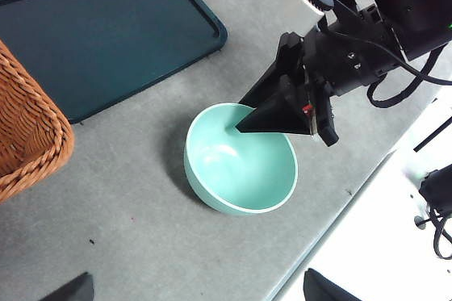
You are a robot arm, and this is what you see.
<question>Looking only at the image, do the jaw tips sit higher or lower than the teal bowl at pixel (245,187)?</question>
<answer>lower</answer>
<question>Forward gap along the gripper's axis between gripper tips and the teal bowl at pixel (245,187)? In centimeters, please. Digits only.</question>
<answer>27.2</answer>
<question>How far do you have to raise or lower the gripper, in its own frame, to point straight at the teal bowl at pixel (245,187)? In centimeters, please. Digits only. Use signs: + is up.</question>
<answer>-6.4</answer>
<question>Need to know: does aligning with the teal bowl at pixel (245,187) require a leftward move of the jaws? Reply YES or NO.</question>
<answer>NO</answer>
